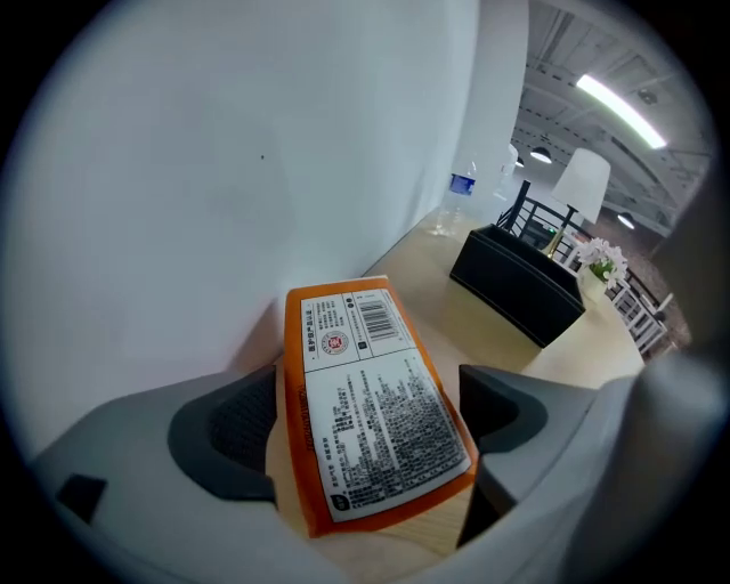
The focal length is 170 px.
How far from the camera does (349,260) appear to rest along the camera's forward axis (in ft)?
0.77

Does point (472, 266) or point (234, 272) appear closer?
point (234, 272)

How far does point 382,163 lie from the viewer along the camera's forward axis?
0.20 m

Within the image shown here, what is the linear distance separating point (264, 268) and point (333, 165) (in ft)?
0.36

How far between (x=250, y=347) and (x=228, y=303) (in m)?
0.05

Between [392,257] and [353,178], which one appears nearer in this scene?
[353,178]

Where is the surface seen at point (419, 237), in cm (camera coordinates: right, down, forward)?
(12.9, -13.2, 40.0)

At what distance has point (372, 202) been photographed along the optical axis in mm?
221

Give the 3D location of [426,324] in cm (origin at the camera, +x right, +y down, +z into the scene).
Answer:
(7.7, 4.3, 21.4)

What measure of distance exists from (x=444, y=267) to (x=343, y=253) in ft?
0.69

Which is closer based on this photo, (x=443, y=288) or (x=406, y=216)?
(x=443, y=288)

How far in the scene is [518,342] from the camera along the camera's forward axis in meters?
0.21

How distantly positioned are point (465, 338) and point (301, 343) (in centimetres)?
20.2

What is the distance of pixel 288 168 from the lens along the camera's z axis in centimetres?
10.0

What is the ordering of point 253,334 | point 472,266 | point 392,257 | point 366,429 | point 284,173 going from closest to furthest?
point 366,429 < point 284,173 < point 253,334 < point 472,266 < point 392,257

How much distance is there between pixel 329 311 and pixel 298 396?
5.8 centimetres

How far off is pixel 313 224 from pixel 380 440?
0.17 metres

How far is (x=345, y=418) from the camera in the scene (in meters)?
0.08

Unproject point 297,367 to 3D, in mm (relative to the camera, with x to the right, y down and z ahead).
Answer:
(-43, 48, 98)

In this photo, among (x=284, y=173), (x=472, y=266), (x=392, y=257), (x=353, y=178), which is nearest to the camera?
(x=284, y=173)

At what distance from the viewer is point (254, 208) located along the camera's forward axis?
0.310 feet

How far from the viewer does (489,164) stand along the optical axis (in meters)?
0.67

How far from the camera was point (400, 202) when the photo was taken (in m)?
0.31
